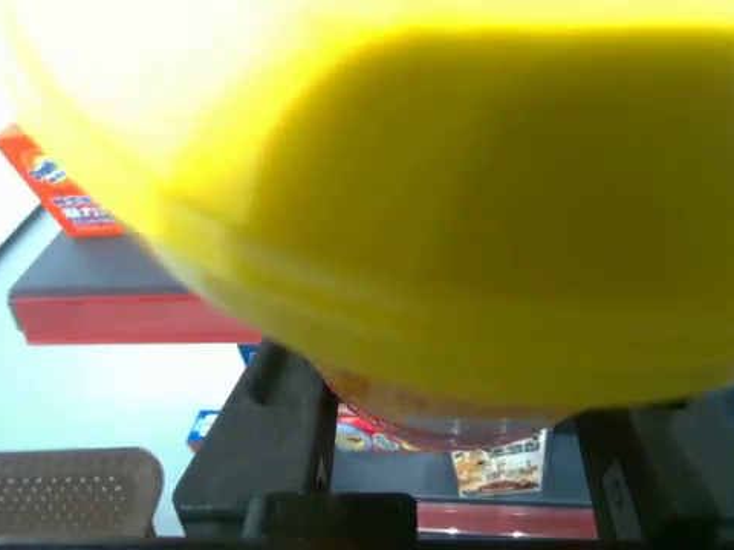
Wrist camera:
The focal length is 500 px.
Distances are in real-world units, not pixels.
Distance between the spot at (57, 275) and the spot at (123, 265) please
about 5.2 centimeters

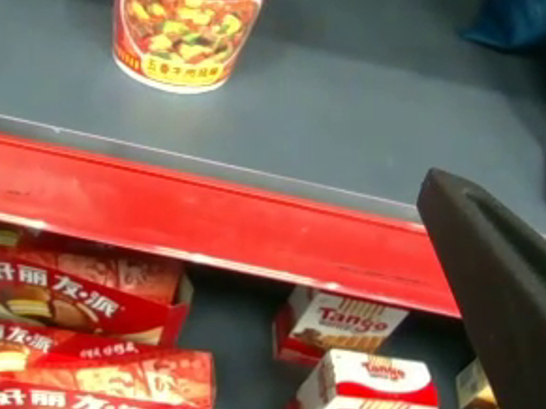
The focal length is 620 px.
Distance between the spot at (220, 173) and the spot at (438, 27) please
about 24.1 centimeters

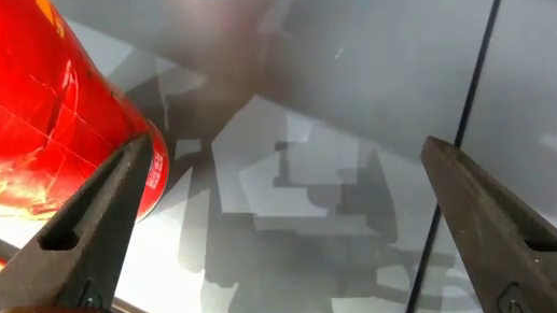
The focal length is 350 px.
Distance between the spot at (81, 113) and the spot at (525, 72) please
about 25.6 centimeters

